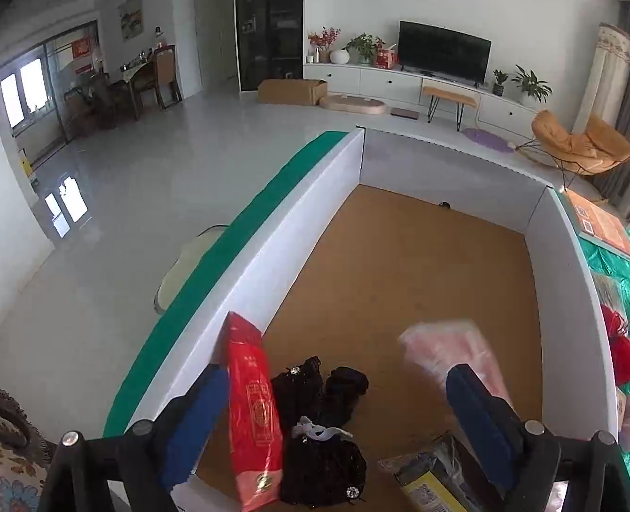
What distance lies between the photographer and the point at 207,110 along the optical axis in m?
2.65

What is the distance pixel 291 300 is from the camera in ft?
0.90

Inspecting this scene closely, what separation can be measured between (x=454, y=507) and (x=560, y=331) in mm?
205

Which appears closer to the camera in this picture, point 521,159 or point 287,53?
point 521,159

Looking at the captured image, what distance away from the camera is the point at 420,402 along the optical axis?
0.654 feet

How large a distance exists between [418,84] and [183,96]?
113.74 inches

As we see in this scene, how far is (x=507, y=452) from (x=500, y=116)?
2.94 m

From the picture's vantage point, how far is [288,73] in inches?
102.03

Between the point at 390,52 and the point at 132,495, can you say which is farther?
the point at 390,52

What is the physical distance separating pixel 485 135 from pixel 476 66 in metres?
0.73

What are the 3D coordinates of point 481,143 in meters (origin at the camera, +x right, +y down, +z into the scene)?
(1.318, -0.951, 1.938)

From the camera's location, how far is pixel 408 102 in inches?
92.85

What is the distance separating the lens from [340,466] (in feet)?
0.45

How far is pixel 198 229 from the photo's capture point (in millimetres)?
1285

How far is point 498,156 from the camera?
1.79 m

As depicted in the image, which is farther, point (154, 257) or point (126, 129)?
point (126, 129)

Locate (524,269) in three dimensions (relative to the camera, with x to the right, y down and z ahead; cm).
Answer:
(27.3, 1.0, 30.6)

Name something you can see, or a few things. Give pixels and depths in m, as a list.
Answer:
- red packet [252,415]: 0.147 m
- yellow-labelled packet [440,491]: 0.112 m
- white box [562,293]: 0.219 m
